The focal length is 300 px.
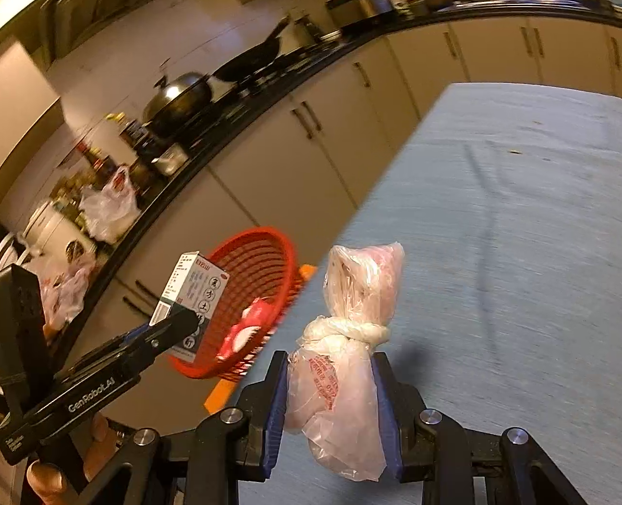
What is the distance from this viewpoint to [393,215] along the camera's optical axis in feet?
0.933

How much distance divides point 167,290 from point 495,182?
0.312 m

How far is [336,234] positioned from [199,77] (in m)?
0.828

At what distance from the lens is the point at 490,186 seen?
0.247 m

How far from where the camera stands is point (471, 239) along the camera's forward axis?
0.221m

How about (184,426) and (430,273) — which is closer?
(430,273)

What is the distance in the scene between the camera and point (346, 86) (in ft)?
3.535

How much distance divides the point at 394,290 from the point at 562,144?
0.306 metres

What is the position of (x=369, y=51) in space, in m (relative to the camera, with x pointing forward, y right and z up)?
(1.122, 0.250, 0.944)

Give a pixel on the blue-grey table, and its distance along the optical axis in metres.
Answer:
(548, 240), 0.180 metres

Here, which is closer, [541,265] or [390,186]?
[541,265]

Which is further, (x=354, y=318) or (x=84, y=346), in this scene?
(x=84, y=346)

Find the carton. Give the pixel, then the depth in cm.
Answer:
(190, 297), 20.5 cm

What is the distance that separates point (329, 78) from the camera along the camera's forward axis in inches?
39.83

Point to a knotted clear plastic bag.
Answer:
[347,365]

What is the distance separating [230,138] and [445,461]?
88.8 cm

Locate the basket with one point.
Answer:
(260, 259)

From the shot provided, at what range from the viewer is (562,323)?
0.454 ft

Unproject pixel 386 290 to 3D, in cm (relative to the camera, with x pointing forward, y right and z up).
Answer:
(12.5, 3.3, -1.6)

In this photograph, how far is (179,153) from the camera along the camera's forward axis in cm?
74.7

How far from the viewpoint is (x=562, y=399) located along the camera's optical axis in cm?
11.0
